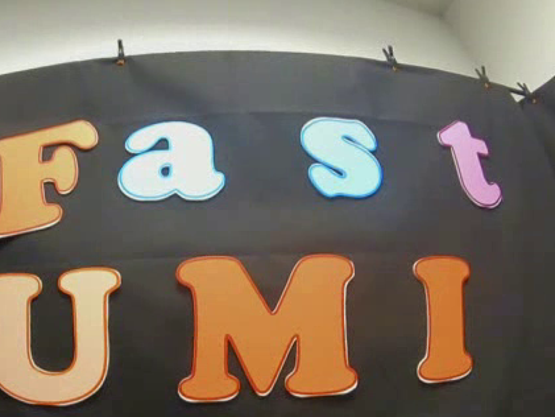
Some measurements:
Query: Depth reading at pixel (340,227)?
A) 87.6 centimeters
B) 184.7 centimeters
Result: A
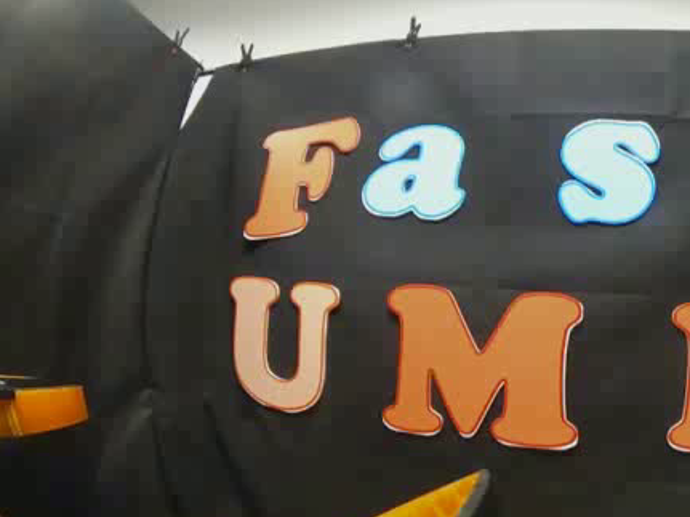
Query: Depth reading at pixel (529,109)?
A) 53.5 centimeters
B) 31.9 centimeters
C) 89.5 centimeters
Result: C
